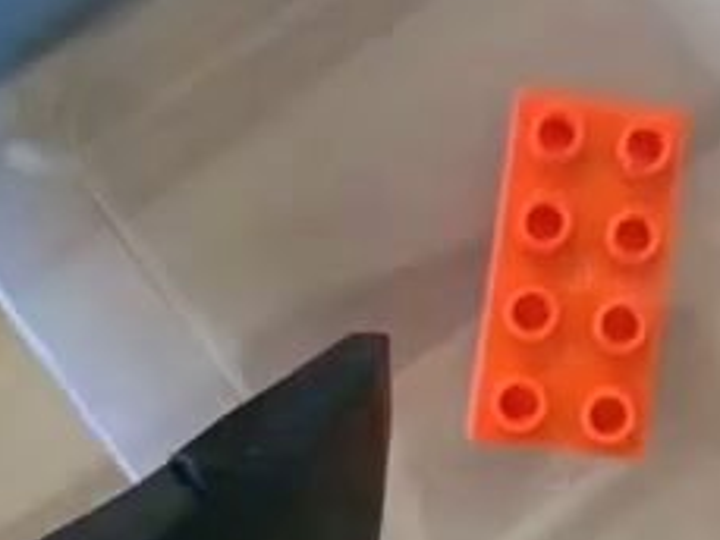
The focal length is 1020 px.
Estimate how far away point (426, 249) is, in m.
0.204
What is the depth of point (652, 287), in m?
0.182
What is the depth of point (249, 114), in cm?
20.4
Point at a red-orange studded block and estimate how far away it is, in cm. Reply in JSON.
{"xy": [570, 265], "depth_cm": 18.1}
